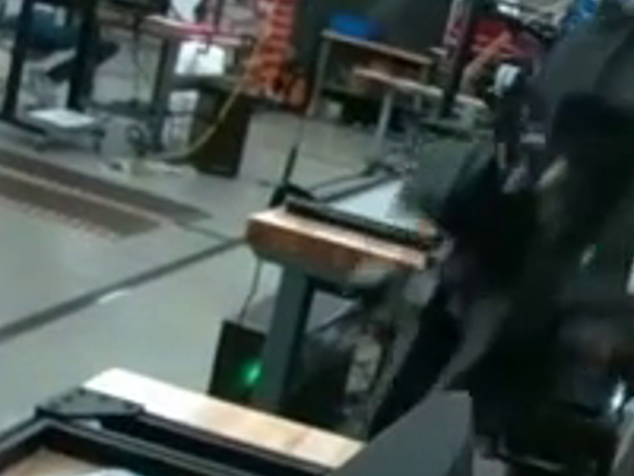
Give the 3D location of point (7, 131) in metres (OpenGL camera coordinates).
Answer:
(-1.704, 0.597, -6.305)

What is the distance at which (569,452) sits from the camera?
718mm

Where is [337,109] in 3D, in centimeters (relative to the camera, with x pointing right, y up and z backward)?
(13.6, 70.3, -575.9)

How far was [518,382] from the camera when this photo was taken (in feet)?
1.81

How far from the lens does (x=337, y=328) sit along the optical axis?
2.34 meters

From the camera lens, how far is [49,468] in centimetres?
79.0

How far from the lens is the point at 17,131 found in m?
6.30

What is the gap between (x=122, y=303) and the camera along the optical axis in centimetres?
401.1

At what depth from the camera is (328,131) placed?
576.7 cm

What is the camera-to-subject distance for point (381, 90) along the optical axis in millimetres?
5596

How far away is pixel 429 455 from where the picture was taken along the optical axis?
0.09 m

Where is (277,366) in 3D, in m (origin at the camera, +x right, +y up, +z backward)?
(-0.070, -0.257, -2.097)

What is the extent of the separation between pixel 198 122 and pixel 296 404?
13.223 ft

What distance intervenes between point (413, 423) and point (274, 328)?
199.3 centimetres

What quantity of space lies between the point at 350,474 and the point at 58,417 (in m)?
0.80
